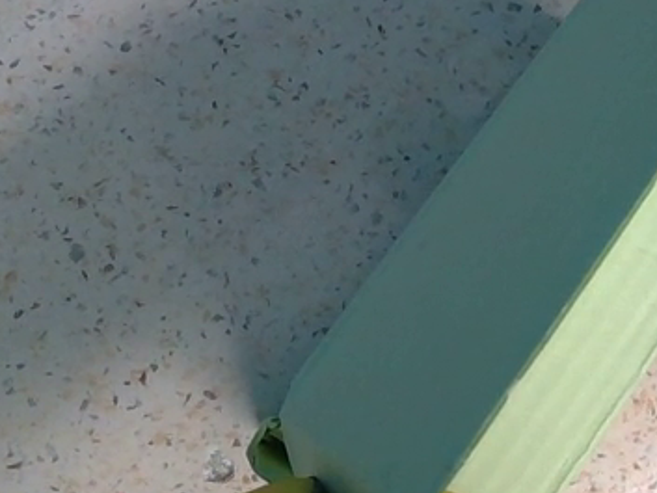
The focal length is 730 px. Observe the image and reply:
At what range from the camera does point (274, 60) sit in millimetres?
220

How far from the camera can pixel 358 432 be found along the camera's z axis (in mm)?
89

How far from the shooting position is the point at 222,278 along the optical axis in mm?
206

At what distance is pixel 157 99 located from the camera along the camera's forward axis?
21.4cm

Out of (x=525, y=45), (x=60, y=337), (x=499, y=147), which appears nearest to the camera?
(x=499, y=147)

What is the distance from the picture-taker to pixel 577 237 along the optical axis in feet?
0.29

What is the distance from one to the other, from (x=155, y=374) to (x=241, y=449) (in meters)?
0.03

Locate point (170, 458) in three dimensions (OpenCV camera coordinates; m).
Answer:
(-0.043, 0.057, 0.196)

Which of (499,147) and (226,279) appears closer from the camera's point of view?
(499,147)

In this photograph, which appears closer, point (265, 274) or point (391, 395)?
point (391, 395)

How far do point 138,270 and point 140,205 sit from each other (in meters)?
0.02

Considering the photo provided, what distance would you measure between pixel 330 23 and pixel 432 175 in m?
0.06

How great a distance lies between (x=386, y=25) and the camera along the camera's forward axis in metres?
0.23

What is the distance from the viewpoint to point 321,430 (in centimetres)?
9.3

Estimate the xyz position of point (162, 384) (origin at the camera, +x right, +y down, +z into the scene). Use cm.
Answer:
(-4.5, 3.8, 19.9)

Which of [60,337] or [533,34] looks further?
[533,34]

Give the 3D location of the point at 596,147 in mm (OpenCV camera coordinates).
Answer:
(36, -13, 98)

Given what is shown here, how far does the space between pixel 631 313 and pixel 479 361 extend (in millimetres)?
43

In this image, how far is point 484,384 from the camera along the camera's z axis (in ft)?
0.27

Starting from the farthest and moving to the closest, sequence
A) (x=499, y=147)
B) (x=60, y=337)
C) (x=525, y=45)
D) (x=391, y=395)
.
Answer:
(x=525, y=45) → (x=60, y=337) → (x=499, y=147) → (x=391, y=395)

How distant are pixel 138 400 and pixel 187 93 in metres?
0.09

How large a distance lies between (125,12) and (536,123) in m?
0.15

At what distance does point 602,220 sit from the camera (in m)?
0.09
